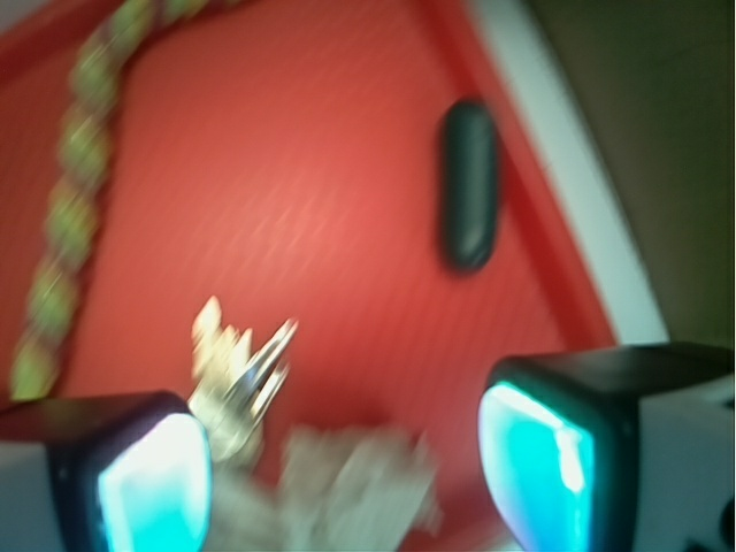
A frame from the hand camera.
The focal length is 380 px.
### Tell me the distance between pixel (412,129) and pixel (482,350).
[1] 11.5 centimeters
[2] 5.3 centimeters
[1]

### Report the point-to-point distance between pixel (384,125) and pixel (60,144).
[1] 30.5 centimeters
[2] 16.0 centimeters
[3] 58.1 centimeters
[2]

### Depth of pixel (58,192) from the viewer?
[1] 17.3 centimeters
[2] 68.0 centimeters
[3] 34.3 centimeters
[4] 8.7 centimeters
[1]

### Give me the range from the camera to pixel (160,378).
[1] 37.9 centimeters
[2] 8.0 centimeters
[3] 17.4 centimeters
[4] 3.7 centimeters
[3]

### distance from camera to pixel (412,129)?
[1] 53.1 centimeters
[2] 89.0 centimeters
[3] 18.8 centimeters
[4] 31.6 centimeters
[3]

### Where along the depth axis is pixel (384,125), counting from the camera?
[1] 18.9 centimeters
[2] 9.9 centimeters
[1]

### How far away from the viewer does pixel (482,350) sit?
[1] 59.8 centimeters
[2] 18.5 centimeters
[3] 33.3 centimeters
[2]

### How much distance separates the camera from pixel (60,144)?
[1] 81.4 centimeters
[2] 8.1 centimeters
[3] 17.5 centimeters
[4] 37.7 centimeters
[3]

